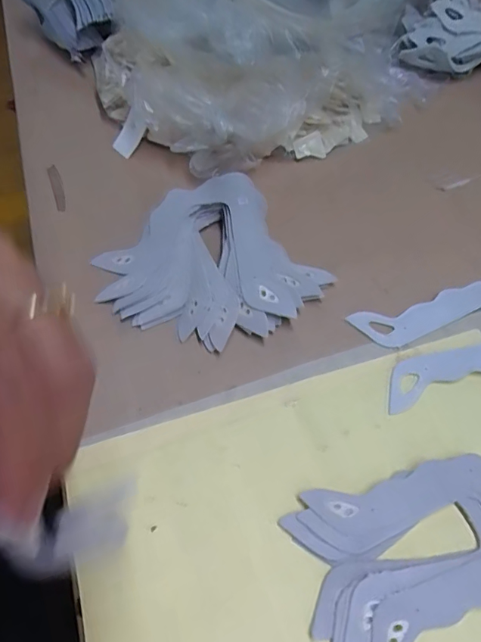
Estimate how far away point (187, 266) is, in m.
0.350
